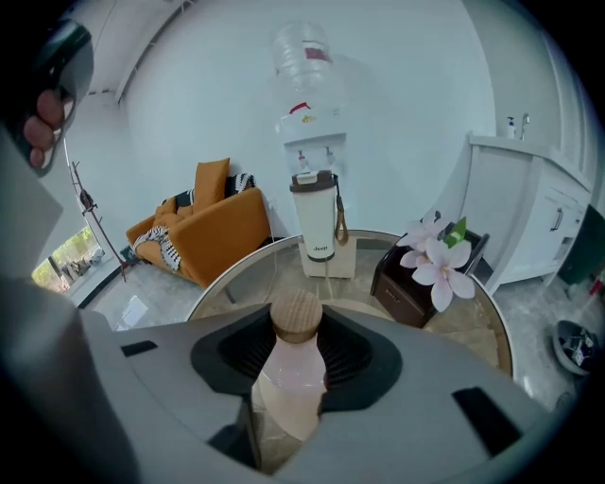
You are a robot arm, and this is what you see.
### How far back from the lens is the spot at <212, 146>?
90.8 centimeters.

### Give the pixel coordinates of the table.
<227, 283>

### At which pixel can you see a round wooden lid, and how far away, in centimetres?
<297, 315>, 9.0 centimeters

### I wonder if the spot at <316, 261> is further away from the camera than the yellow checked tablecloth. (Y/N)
No yellow checked tablecloth visible.

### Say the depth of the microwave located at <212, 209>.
Can't see any microwave.

